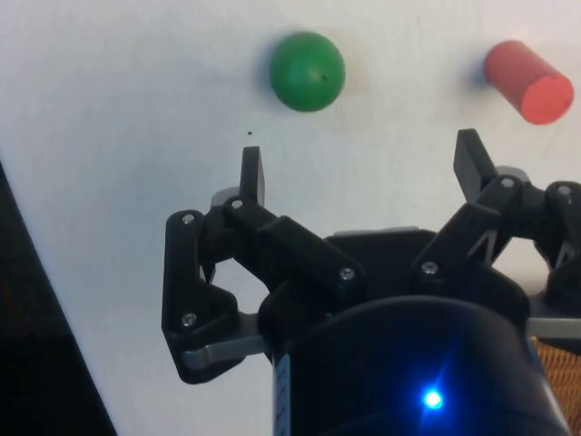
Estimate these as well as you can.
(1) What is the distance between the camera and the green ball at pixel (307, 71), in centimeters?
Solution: 30.0 centimeters
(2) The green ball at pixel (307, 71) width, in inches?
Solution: 1.7 inches
